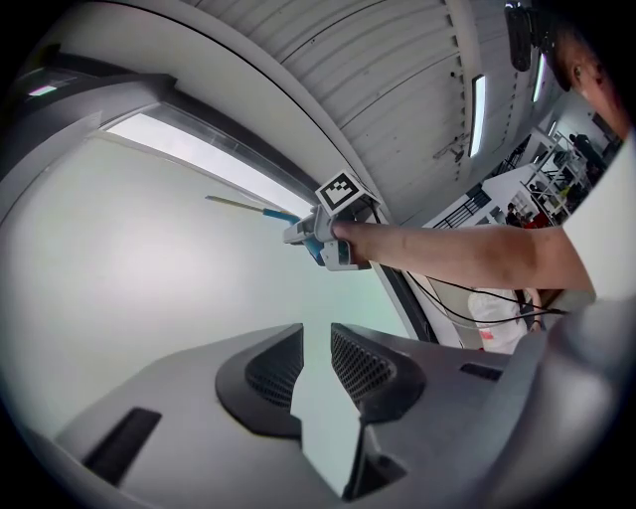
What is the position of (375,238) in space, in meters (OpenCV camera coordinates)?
(0.095, -0.023, 0.225)

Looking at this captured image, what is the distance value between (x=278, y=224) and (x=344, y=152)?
103.6 centimetres

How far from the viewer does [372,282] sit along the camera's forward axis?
91.7 cm

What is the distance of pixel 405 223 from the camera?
9.923ft

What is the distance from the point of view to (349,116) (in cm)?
102.1

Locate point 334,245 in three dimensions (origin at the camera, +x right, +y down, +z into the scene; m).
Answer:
(0.033, -0.013, 0.246)

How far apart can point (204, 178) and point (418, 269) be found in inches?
21.07

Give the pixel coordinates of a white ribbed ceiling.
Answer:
(397, 80)

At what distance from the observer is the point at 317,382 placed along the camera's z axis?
0.816 ft

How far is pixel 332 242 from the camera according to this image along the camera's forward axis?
248mm

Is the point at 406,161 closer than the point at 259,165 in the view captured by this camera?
No

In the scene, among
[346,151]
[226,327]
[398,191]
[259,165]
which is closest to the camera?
[226,327]

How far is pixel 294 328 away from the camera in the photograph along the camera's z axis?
9.1cm

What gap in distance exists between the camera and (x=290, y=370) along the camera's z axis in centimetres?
8.1

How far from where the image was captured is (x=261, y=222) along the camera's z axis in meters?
0.428

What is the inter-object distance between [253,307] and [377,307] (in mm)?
671

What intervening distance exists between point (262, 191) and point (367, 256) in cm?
53.0

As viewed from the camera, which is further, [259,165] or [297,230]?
[259,165]
